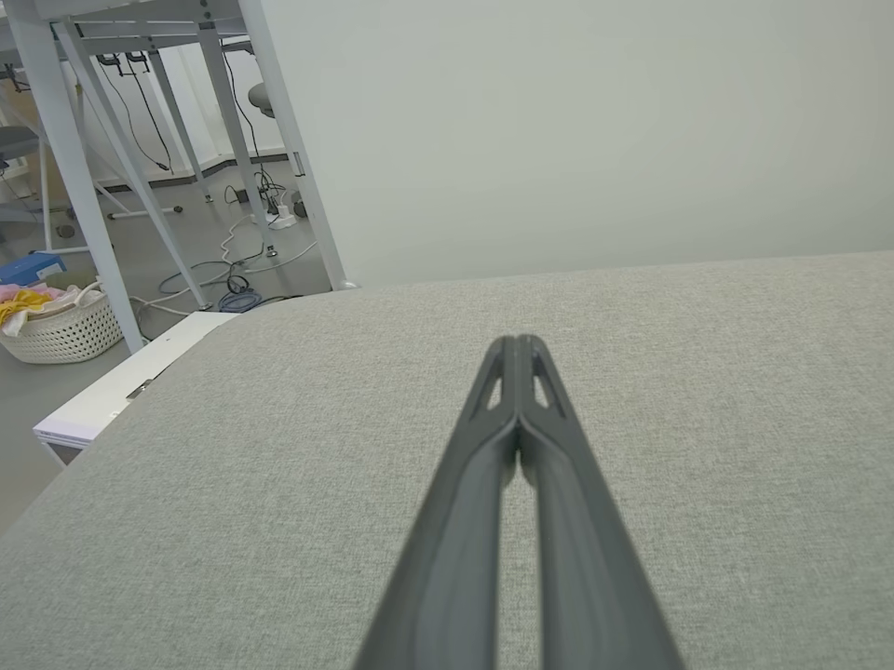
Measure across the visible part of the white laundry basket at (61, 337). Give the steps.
Actual size ≈ 12.9 cm
Endpoints: (50, 314), (74, 361)
Size in pixels = √((74 - 50)² + (361 - 314)²) = 53 px
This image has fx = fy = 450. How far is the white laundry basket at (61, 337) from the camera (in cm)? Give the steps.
Distance from the camera = focal length × actual size / size in pixels = 450 × 12.9 / 53 = 109.5 cm
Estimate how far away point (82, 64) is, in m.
0.981
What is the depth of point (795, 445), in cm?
24.2
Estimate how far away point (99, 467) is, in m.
0.309
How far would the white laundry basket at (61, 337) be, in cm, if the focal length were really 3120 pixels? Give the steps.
Distance from the camera = focal length × actual size / size in pixels = 3120 × 12.9 / 53 = 759.4 cm
